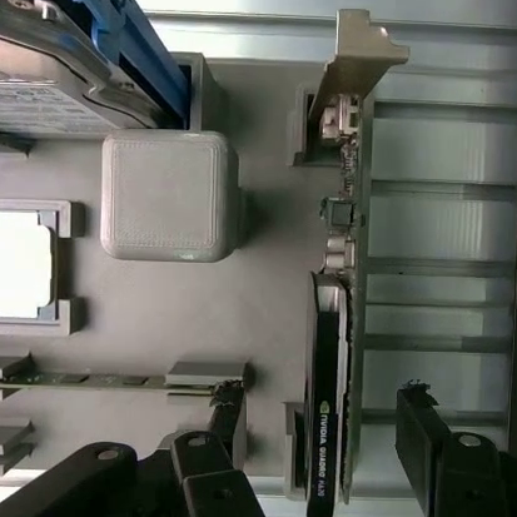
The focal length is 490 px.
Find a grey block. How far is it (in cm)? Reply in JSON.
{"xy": [170, 193], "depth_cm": 10.6}
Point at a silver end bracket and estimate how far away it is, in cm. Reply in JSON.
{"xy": [356, 58], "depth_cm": 12.9}
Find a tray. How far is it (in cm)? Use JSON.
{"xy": [263, 312], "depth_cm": 25.0}
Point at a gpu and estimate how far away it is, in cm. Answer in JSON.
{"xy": [329, 376], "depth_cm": 17.8}
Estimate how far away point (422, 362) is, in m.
0.257
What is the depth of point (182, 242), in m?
0.107
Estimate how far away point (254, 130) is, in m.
0.246
